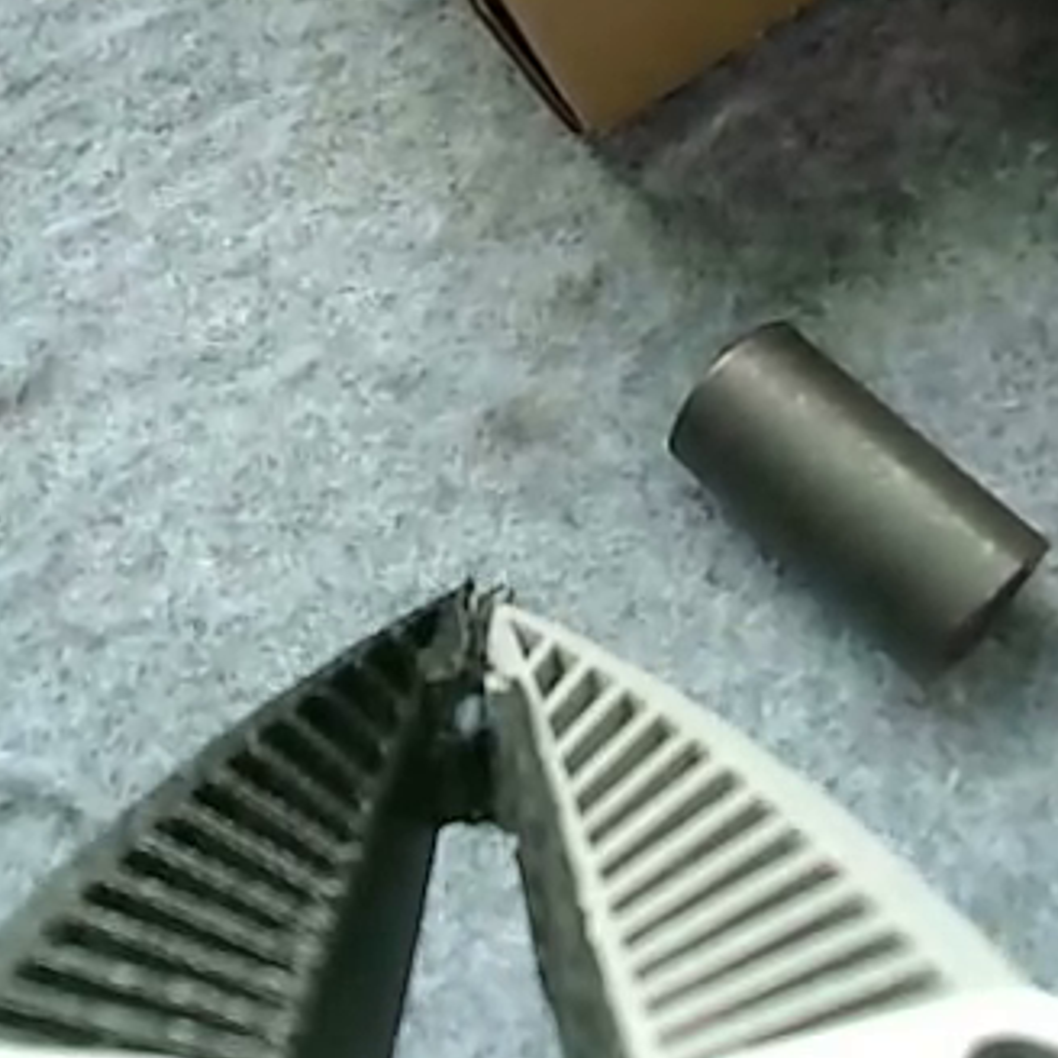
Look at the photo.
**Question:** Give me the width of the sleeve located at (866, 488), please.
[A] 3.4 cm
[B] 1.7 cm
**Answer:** [B] 1.7 cm

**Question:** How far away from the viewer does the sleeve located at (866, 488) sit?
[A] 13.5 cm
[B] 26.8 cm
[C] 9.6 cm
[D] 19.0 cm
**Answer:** [A] 13.5 cm

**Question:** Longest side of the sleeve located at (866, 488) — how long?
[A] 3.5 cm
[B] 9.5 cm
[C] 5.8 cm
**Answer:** [A] 3.5 cm

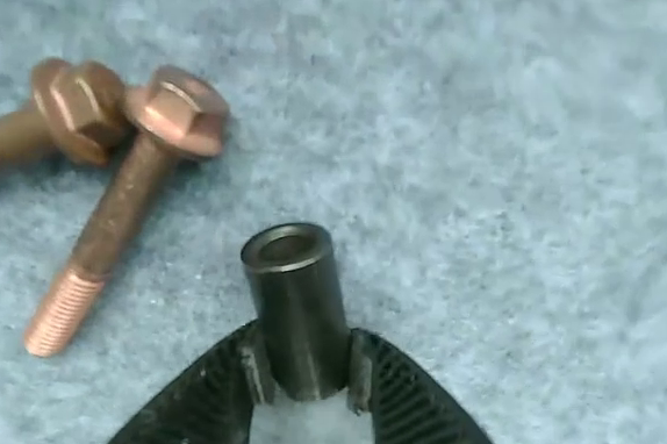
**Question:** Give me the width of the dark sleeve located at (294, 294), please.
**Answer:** 1.7 cm

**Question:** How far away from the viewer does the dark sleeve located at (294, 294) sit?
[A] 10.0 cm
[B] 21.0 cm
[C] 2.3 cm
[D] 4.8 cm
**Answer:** [A] 10.0 cm

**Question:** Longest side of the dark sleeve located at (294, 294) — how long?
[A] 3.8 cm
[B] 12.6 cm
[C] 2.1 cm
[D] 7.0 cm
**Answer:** [A] 3.8 cm

